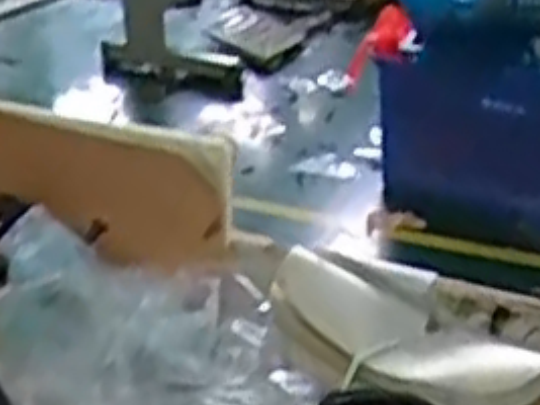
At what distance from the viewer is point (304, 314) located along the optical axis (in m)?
0.61

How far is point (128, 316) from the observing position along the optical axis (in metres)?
0.62

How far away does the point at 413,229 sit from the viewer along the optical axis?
2.42m

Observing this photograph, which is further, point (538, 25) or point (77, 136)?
point (538, 25)

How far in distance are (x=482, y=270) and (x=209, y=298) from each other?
1834mm

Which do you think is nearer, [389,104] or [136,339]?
[136,339]

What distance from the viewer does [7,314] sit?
641 mm

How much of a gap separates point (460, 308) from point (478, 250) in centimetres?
175.6

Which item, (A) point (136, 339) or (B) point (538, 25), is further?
(B) point (538, 25)

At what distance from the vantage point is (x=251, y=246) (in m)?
0.68

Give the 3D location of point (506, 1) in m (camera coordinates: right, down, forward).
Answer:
(0.413, -0.351, 2.099)

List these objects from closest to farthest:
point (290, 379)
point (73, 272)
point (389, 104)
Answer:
point (290, 379) < point (73, 272) < point (389, 104)

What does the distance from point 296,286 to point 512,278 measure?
1830 mm

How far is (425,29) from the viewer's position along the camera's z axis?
228.3 cm

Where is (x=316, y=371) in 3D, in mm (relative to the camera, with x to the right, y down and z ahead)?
(23, 83, 601)

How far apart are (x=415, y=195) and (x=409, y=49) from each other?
28.2 centimetres

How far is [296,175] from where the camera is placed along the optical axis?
8.788 ft

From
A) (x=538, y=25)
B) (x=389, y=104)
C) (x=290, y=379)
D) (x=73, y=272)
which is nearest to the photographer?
(x=290, y=379)

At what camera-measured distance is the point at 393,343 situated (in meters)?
0.60

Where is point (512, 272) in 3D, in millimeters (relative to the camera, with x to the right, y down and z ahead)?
(480, 139, 2393)

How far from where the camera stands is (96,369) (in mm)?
598

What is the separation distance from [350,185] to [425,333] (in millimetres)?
1958

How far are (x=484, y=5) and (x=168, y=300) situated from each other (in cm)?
161.4
